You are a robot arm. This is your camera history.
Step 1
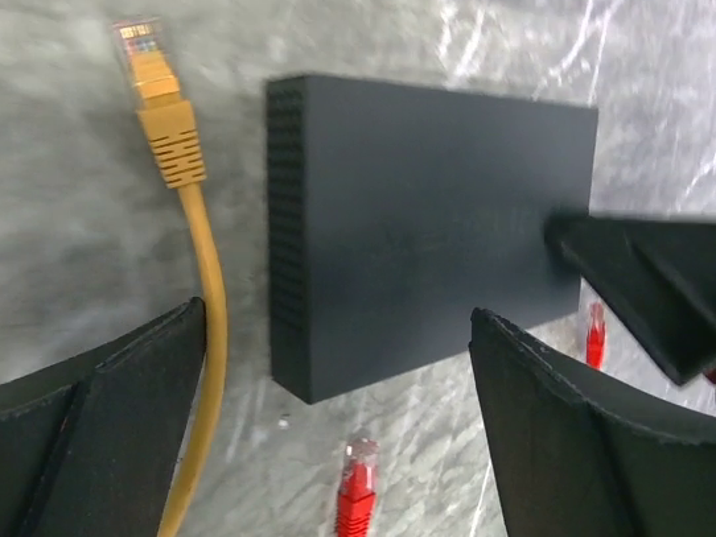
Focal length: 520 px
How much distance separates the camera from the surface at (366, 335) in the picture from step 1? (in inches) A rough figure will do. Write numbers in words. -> seven inches
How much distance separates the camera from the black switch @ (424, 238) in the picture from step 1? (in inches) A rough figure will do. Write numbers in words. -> seven inches
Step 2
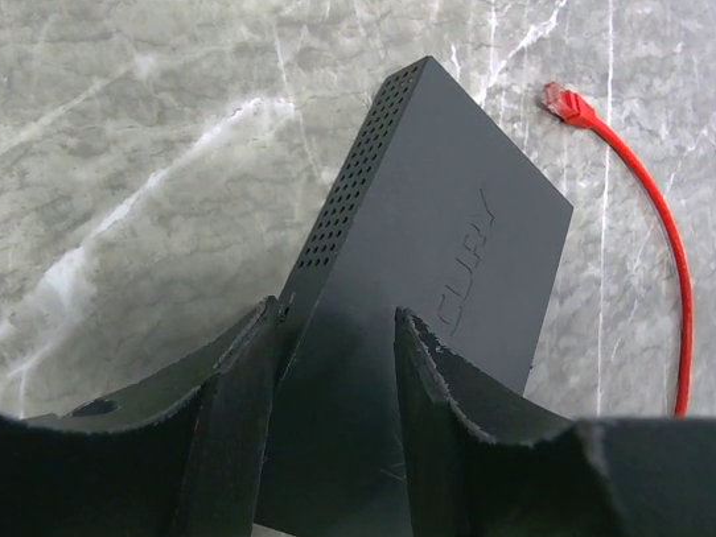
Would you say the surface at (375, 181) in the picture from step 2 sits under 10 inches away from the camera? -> yes
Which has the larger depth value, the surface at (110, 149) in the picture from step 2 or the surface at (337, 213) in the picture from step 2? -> the surface at (337, 213) in the picture from step 2
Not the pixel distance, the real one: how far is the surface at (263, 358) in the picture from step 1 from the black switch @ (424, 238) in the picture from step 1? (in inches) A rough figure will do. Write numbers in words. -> three inches
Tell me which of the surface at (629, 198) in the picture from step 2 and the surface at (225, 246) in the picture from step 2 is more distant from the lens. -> the surface at (629, 198) in the picture from step 2
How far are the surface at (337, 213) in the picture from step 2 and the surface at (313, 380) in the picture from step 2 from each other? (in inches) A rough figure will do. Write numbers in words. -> two inches
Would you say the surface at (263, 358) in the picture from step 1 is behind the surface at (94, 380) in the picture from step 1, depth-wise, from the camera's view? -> yes
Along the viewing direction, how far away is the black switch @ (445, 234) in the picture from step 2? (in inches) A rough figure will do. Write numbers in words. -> seven inches
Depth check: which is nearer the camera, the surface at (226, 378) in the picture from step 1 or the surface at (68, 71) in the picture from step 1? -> the surface at (68, 71) in the picture from step 1
